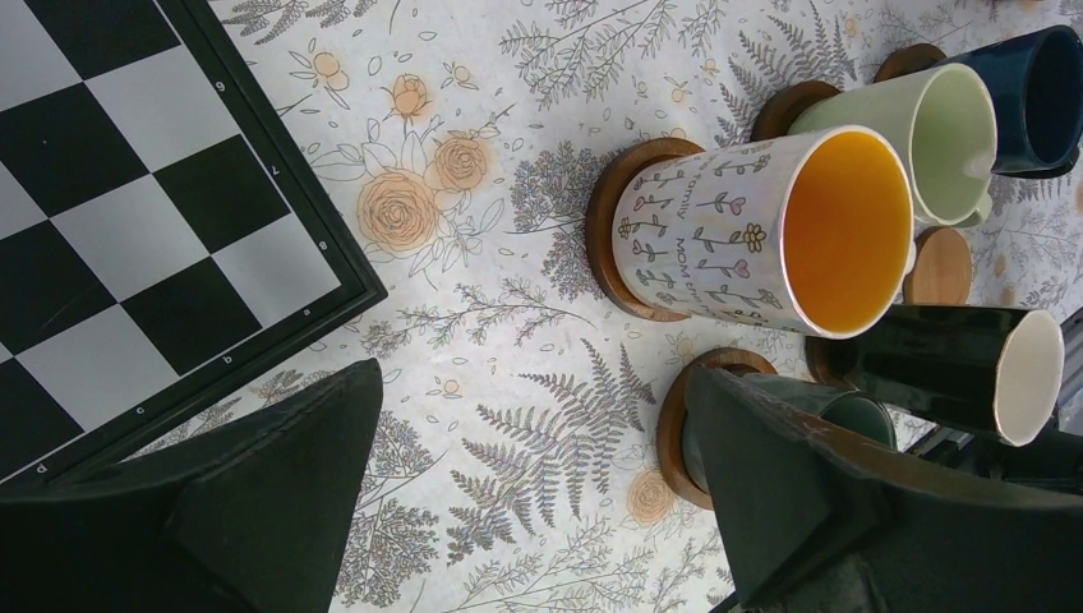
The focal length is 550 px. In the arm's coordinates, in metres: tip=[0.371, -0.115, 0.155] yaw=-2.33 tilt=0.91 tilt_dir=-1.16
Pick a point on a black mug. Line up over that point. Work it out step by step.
Black mug: at (957, 363)
Where the gripper would land: (413, 333)
Gap right in the picture ~ 0.306 m
Gap up in the picture ~ -0.024 m
Picture right, in the arm's axes = (cos(yaw), sin(yaw)) = (cos(-2.33), sin(-2.33)) = (-0.688, -0.725)
Picture up, in the arm's axes = (-sin(yaw), cos(yaw)) = (0.725, -0.688)
Move = gap right * picture right + gap up * picture up = 0.306 * (-0.688, -0.725) + (-0.024) * (0.725, -0.688) = (-0.228, -0.205) m
Goal = tip + move = (0.371, -0.115) + (-0.228, -0.205) = (0.143, -0.320) m
Length of the move = sqrt((-0.228)**2 + (-0.205)**2) = 0.307 m
Lined up to begin with (within 0.02 m)? 0.307 >= 0.02, so no
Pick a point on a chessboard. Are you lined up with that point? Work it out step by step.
Chessboard: at (185, 267)
Where the gripper would land: (413, 333)
Gap right in the picture ~ -0.094 m
Gap up in the picture ~ 0.032 m
Picture right, in the arm's axes = (cos(yaw), sin(yaw)) = (cos(-2.33), sin(-2.33)) = (-0.688, -0.725)
Picture up, in the arm's axes = (-sin(yaw), cos(yaw)) = (0.725, -0.688)
Move = gap right * picture right + gap up * picture up = -0.094 * (-0.688, -0.725) + 0.032 * (0.725, -0.688) = (0.088, 0.046) m
Goal = tip + move = (0.371, -0.115) + (0.088, 0.046) = (0.459, -0.069) m
Length of the move = sqrt(0.088**2 + 0.046**2) = 0.099 m
Lined up (within 0.02 m)? 0.099 >= 0.02, so no
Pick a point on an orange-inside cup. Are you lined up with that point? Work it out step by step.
Orange-inside cup: at (847, 216)
Where the gripper would land: (413, 333)
Gap right in the picture ~ 0.181 m
Gap up in the picture ~ 0.057 m
Picture right, in the arm's axes = (cos(yaw), sin(yaw)) = (cos(-2.33), sin(-2.33)) = (-0.688, -0.725)
Picture up, in the arm's axes = (-sin(yaw), cos(yaw)) = (0.725, -0.688)
Move = gap right * picture right + gap up * picture up = 0.181 * (-0.688, -0.725) + 0.057 * (0.725, -0.688) = (-0.083, -0.170) m
Goal = tip + move = (0.371, -0.115) + (-0.083, -0.170) = (0.288, -0.285) m
Length of the move = sqrt((-0.083)**2 + (-0.170)**2) = 0.189 m
Lined up (within 0.02 m)? 0.189 >= 0.02, so no
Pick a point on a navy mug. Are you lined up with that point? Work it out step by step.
Navy mug: at (1028, 67)
Where the gripper would land: (413, 333)
Gap right in the picture ~ 0.359 m
Gap up in the picture ~ 0.158 m
Picture right, in the arm's axes = (cos(yaw), sin(yaw)) = (cos(-2.33), sin(-2.33)) = (-0.688, -0.725)
Picture up, in the arm's axes = (-sin(yaw), cos(yaw)) = (0.725, -0.688)
Move = gap right * picture right + gap up * picture up = 0.359 * (-0.688, -0.725) + 0.158 * (0.725, -0.688) = (-0.132, -0.369) m
Goal = tip + move = (0.371, -0.115) + (-0.132, -0.369) = (0.239, -0.484) m
Length of the move = sqrt((-0.132)**2 + (-0.369)**2) = 0.392 m
Lined up (within 0.02 m)? 0.392 >= 0.02, so no
